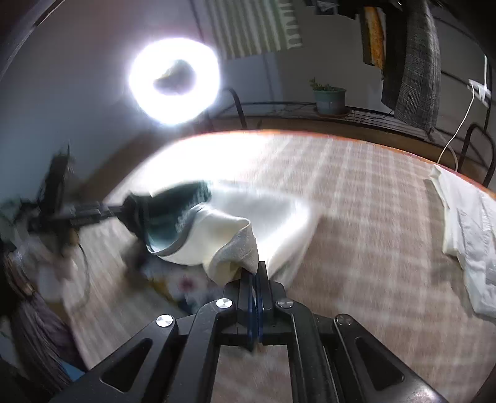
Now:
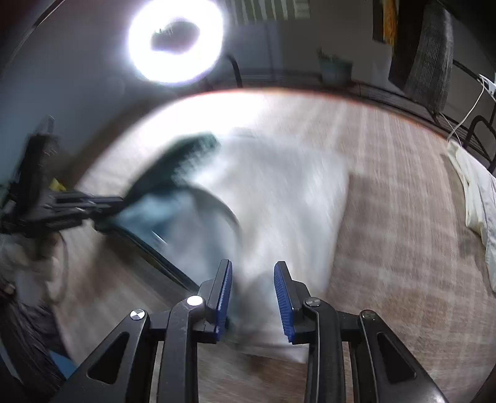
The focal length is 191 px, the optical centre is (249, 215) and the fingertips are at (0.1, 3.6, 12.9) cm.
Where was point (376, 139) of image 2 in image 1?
[355, 177]
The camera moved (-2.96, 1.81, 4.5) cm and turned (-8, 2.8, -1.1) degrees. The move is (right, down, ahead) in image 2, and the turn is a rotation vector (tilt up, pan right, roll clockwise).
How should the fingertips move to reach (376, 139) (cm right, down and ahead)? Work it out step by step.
In image 1: (355, 177)
Lens distortion: too large to triangulate
Depth by eye ≈ 21.8 cm
Right of the camera ≈ 18.6 cm
Down from the camera ≈ -11.2 cm
From the fingertips = (right, down, depth) - fingertips = (18.6, -11.2, 21.8) - (0.1, 3.6, 12.9) = (18.5, -14.8, 8.9) cm
Between the fingers? no
